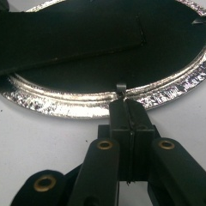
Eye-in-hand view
Depth of pixel (88, 85) from the viewer, in centimeters?
=> ~10.6 cm
The matt black velvety stand near (57, 39) is how far from the camera, in centimeters?
=> ~13.1 cm
I'd like the distance from the camera to pixel (160, 108). Give it in centimeters.
=> ~11.7 cm
Farther one, pixel (82, 73) or pixel (76, 19)?
=> Pixel (76, 19)
At what distance from the camera does pixel (163, 13) appear, in centimeters?
=> ~15.4 cm
